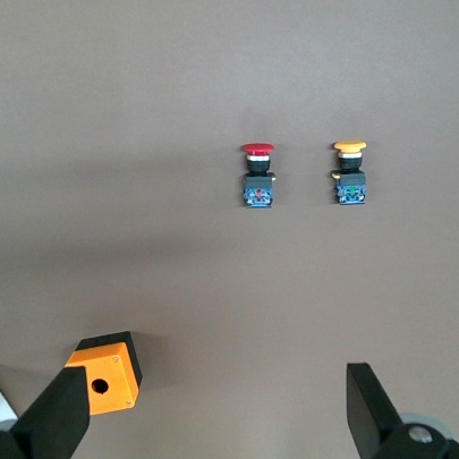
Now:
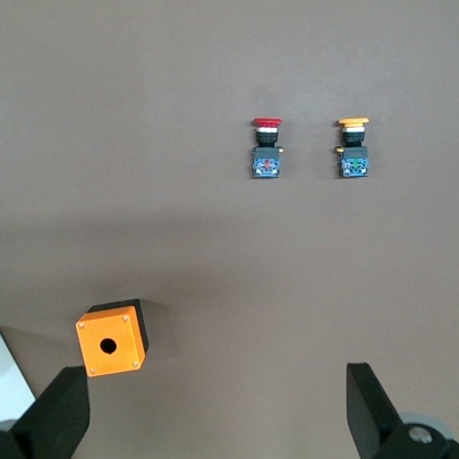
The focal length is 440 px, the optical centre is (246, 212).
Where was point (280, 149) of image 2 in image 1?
[273, 177]
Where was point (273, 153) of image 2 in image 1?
[265, 183]
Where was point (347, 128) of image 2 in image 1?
[343, 154]
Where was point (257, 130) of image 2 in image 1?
[248, 158]
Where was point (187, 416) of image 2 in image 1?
[184, 442]
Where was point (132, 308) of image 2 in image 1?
[122, 345]
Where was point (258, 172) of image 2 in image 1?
[250, 203]
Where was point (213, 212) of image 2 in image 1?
[204, 242]
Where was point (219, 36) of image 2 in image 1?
[204, 56]
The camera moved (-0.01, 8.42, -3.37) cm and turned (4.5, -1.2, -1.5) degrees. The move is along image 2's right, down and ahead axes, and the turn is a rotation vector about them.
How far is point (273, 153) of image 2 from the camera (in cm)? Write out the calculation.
Match in image 1: (265, 183)
Lens distortion: small
With the camera's turn undone = (265, 183) rotated by (-4.5, 1.2, 1.5) degrees = (274, 218)
Parallax in y = 218 - 153 = 65 px
Pixels from centre = 218 - 212 = 6 px
Depth = (focal length * move down - pixels from centre * move ahead) / parallax = (440 * 8.42 - 6 * (-3.37)) / 65 = (3704.8 - (-20.22)) / 65 = 3725.02 / 65 = 57.3 cm
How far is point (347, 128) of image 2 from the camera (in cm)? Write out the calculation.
Match in image 1: (343, 154)
Lens distortion: small
With the camera's turn undone = (343, 154) rotated by (-4.5, 1.2, 1.5) degrees = (353, 191)
Parallax in y = 191 - 128 = 63 px
Pixels from centre = 191 - 212 = -21 px
Depth = (focal length * move down - pixels from centre * move ahead) / parallax = (440 * 8.42 - (-21) * (-3.37)) / 63 = (3704.8 - 70.77) / 63 = 3634.03 / 63 = 57.7 cm
